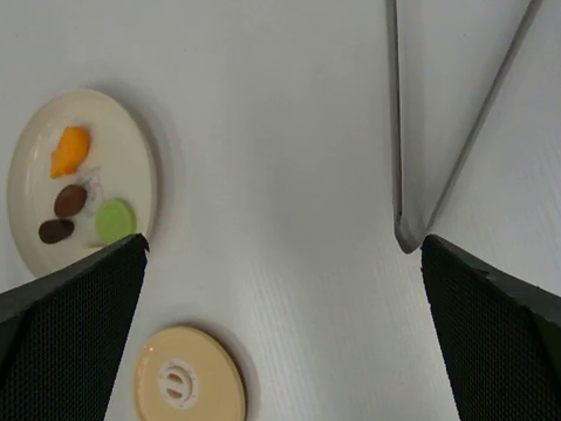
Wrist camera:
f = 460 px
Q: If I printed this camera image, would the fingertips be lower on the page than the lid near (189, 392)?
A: No.
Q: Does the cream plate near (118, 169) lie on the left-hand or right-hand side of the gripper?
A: Left.
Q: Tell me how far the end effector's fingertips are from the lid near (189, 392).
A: Around 29.4 cm.
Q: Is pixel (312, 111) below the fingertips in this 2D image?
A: No.
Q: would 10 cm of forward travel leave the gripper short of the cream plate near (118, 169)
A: Yes.
